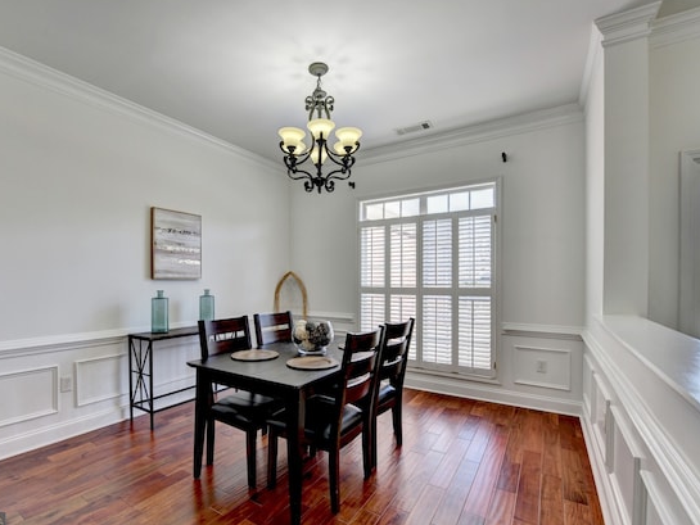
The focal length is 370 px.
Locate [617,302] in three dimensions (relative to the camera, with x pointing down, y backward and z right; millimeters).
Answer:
(235, -2220, 1566)

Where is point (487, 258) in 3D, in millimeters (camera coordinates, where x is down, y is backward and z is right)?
(-38, -3729, 1369)

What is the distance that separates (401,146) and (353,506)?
354cm

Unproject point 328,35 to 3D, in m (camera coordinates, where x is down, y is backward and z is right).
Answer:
(-1.44, -2.33, -0.14)

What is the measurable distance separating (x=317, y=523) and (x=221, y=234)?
307 cm

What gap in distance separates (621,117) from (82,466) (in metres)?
4.03

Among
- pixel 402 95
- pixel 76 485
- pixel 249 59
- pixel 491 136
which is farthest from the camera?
pixel 491 136

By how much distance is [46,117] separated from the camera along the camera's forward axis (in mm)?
2704

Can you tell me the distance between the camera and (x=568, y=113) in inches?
134

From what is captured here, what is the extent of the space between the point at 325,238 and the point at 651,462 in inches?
155

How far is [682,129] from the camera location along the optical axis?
2.28 meters

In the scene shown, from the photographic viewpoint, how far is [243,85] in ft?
9.54

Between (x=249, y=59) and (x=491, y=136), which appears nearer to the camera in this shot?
(x=249, y=59)

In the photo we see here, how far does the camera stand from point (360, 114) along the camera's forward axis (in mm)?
3486

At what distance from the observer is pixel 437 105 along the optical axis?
336 cm

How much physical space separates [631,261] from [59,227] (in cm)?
394

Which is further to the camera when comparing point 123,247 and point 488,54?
point 123,247

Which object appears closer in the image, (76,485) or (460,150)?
(76,485)

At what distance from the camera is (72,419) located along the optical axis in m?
2.79

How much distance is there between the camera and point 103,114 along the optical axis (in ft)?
10.0

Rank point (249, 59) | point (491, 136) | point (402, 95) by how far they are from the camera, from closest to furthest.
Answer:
point (249, 59) < point (402, 95) < point (491, 136)

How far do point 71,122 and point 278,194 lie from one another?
95.9 inches

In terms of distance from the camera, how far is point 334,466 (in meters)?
1.95
